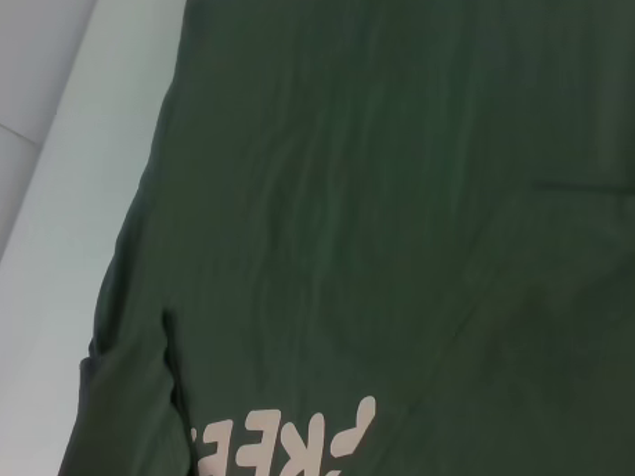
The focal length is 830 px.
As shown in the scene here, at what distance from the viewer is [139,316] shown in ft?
2.12

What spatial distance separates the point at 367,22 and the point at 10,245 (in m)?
0.59

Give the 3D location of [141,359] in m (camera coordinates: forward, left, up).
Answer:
(0.612, 0.127, -0.088)

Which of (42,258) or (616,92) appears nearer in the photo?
(616,92)

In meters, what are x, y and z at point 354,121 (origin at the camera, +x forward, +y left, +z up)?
(0.538, -0.024, 0.075)

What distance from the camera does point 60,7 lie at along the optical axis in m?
1.16

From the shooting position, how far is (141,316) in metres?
0.64

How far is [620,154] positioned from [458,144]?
0.340 feet

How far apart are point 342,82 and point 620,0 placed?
0.693ft

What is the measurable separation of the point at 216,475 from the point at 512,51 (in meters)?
0.29

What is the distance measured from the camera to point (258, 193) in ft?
1.95

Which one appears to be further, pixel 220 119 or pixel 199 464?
pixel 220 119

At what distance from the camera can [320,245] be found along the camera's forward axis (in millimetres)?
505

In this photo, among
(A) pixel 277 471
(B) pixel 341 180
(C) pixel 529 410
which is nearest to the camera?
(C) pixel 529 410

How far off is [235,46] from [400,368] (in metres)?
0.42

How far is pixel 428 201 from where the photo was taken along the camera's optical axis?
446 millimetres

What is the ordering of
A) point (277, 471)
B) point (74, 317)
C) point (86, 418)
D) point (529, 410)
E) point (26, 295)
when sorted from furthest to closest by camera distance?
point (26, 295) → point (74, 317) → point (86, 418) → point (277, 471) → point (529, 410)

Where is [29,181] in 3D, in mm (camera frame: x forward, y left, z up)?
(1074, 364, 71)

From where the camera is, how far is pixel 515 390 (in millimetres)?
348

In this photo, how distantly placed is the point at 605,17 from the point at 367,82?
0.577 ft

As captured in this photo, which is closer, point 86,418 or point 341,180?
point 341,180

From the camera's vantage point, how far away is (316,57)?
61.7 cm

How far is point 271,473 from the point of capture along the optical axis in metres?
0.45
